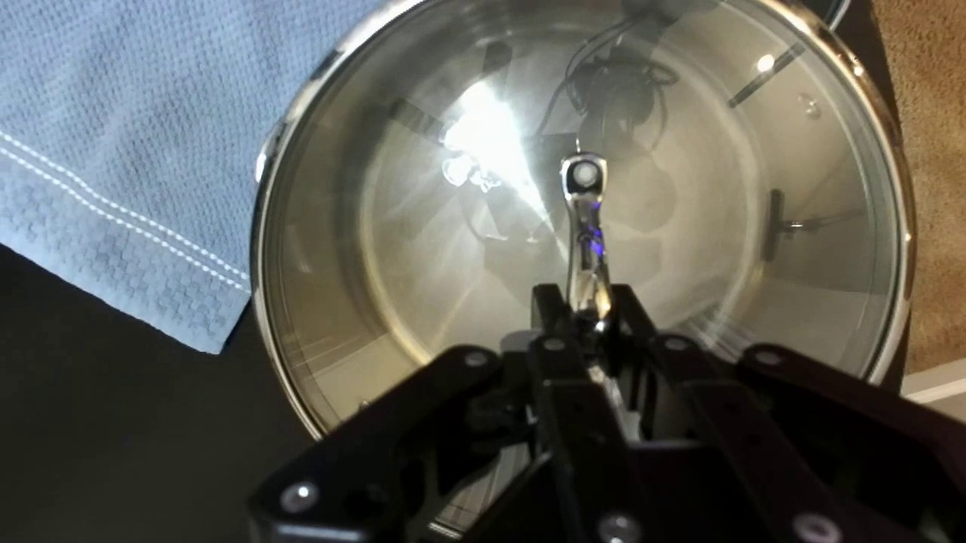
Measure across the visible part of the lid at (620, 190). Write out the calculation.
True size: about 23.5 cm
Edge pixels: (256, 226), (899, 164)
Size in pixels = sqrt((899 - 256)^2 + (226 - 164)^2) = 646 px
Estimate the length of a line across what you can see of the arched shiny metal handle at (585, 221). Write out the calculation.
True size: about 5.6 cm
Edge pixels: (583, 153), (590, 331)
Size in pixels = sqrt((590 - 583)^2 + (331 - 153)^2) = 178 px
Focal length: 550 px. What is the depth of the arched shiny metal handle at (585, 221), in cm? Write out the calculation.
Depth = focal length * true size / size in pixels = 550 * 5.6 / 178 = 17.3 cm
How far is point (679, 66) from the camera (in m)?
0.277
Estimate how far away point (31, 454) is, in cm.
39.6
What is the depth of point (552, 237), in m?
0.329
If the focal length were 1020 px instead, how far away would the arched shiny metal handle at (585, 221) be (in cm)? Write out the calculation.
Depth = focal length * true size / size in pixels = 1020 * 5.6 / 178 = 32.1 cm
